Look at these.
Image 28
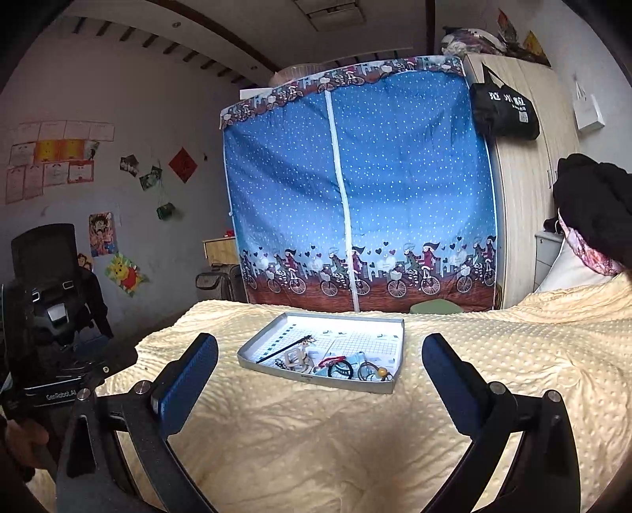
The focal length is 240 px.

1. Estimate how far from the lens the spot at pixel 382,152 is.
106.6 centimetres
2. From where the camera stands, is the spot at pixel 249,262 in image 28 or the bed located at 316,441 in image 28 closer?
the bed located at 316,441 in image 28
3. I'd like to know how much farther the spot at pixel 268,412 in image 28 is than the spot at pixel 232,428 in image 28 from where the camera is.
6.5 centimetres
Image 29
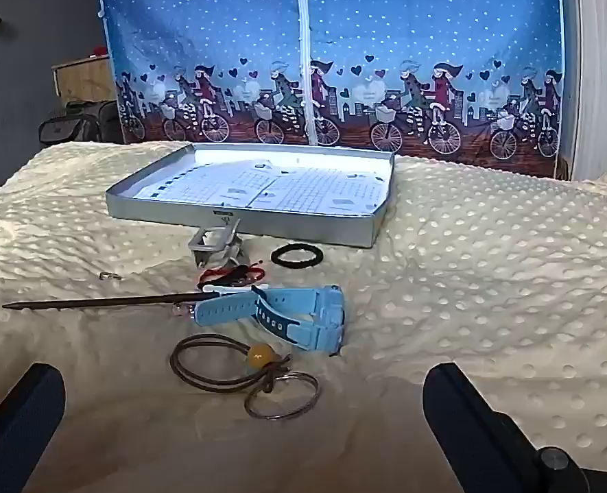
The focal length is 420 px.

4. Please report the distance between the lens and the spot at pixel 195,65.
125.7 centimetres
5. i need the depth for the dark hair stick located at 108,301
30.0 centimetres
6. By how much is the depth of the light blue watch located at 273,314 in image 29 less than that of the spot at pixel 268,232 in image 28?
110.4 centimetres
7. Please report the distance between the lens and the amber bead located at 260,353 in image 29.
26.2 centimetres
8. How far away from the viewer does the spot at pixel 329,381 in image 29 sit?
24.9 centimetres
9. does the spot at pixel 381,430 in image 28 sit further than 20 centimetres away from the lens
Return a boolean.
true
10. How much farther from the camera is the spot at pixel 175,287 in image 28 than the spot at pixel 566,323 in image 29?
200.1 centimetres
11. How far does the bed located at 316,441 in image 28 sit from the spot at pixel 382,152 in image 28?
117.0 centimetres
